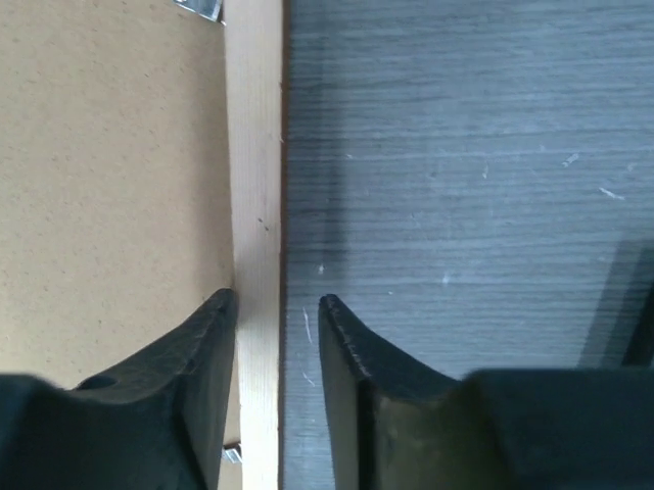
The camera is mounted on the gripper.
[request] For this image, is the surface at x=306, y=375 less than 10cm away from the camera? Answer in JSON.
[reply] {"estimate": false}
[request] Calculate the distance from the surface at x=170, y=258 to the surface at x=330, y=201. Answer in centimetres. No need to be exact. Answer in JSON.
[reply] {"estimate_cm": 6}
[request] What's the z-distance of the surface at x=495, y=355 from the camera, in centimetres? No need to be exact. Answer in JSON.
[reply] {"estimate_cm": 17}
